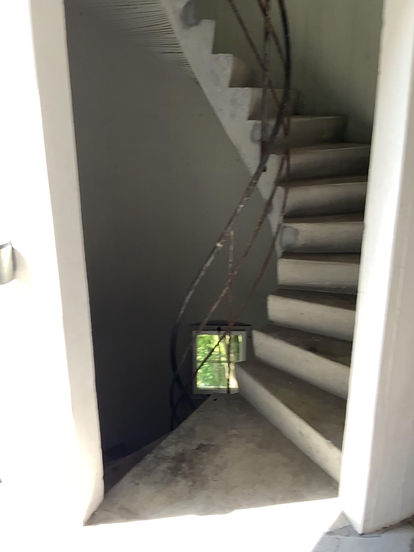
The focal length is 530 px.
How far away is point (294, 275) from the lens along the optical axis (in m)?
3.06

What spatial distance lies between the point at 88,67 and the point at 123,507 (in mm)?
2935

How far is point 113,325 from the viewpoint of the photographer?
174 inches

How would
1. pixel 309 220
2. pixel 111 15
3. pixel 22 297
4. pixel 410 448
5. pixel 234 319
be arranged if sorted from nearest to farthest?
pixel 22 297 → pixel 410 448 → pixel 309 220 → pixel 111 15 → pixel 234 319

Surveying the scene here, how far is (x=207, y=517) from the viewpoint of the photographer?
2127 millimetres

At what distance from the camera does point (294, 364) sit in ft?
9.26

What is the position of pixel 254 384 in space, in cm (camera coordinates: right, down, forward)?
(27, 60, 294)

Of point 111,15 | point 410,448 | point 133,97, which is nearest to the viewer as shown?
point 410,448

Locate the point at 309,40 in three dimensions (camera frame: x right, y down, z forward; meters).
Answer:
(0.76, -1.74, 3.91)

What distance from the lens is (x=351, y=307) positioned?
2866mm

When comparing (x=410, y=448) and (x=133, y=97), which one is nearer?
(x=410, y=448)

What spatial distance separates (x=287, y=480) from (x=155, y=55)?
9.55 ft

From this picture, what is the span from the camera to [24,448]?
7.00 ft

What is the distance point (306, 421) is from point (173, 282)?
7.82 ft

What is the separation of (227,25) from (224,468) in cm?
321

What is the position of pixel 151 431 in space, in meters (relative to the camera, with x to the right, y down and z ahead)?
(-0.52, 1.44, 4.87)

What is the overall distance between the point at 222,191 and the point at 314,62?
1220mm

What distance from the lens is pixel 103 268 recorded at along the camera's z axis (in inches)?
168

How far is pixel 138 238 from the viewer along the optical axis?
14.3 ft

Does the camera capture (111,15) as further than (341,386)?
Yes

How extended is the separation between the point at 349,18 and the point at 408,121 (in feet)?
8.28

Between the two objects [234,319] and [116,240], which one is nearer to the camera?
[116,240]

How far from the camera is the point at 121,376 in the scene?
4.57m
